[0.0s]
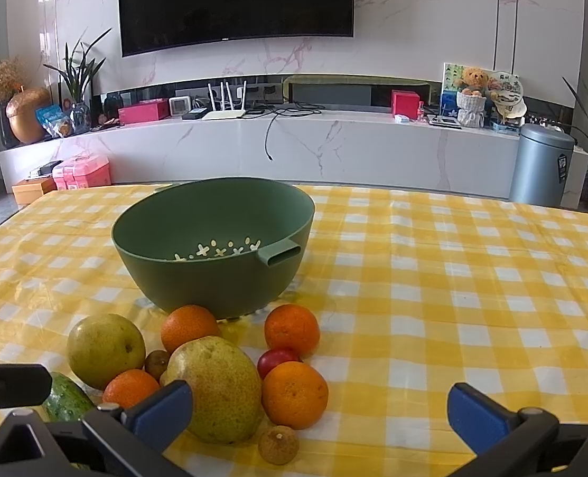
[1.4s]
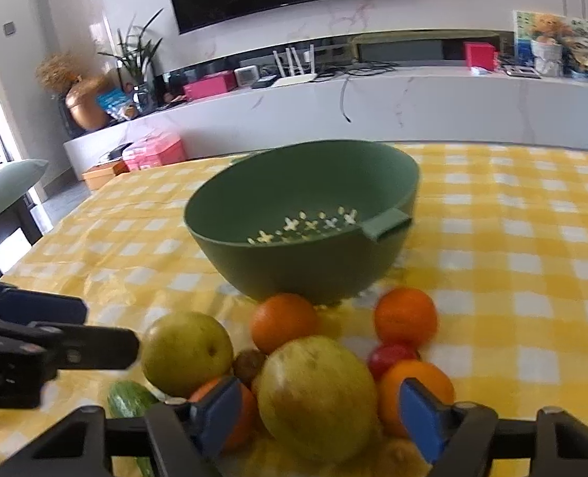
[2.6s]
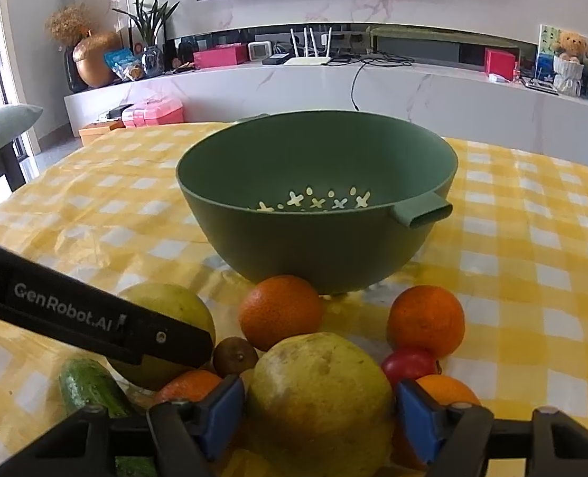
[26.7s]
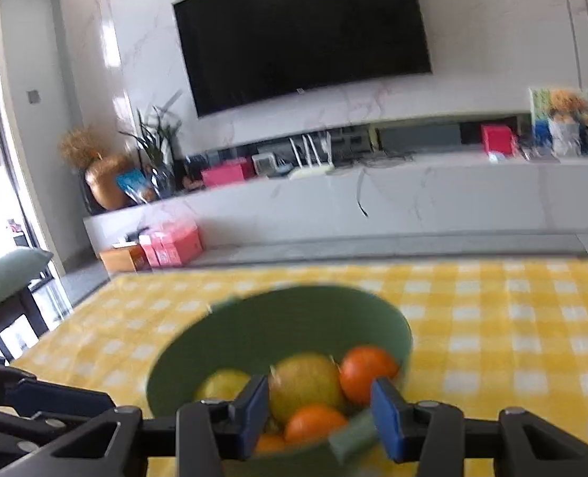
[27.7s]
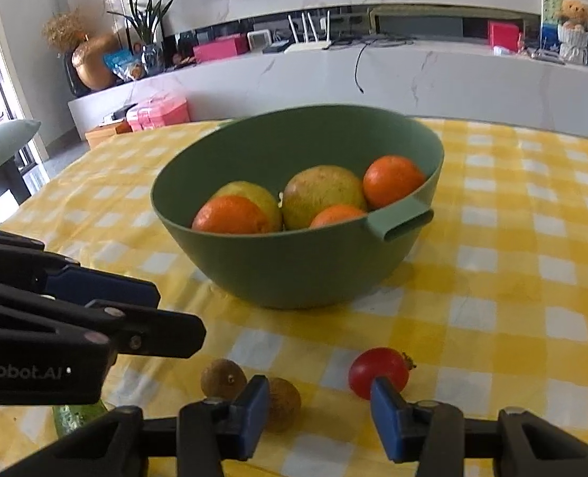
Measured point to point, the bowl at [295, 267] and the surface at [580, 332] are 0.2 meters apart.
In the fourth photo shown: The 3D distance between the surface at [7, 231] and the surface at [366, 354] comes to 3.3 meters.
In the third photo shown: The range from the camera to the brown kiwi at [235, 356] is 0.2 meters.
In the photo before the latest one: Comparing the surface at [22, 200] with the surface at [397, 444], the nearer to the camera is the surface at [397, 444].
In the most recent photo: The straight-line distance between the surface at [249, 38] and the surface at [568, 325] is 2.0 meters.
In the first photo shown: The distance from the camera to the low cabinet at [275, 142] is 1.8 meters.
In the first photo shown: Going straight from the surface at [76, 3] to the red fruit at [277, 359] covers 2.5 meters.
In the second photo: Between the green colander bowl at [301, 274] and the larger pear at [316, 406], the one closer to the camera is the larger pear.
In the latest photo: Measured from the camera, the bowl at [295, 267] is 0.2 meters away.
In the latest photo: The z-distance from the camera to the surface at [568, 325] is 0.2 meters.
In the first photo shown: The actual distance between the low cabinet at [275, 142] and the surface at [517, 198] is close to 1.1 meters.
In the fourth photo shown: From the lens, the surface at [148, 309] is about 0.6 meters away.
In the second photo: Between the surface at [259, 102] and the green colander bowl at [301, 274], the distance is 1.7 meters.
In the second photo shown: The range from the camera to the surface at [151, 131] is 2.1 meters.
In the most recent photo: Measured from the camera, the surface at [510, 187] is 0.3 meters away.
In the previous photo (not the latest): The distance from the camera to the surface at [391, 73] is 1.6 meters.
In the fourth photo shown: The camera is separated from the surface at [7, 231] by 2.5 meters.
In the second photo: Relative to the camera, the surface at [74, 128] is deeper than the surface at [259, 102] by 0.5 meters.
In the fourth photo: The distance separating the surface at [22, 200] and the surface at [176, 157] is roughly 1.2 meters.
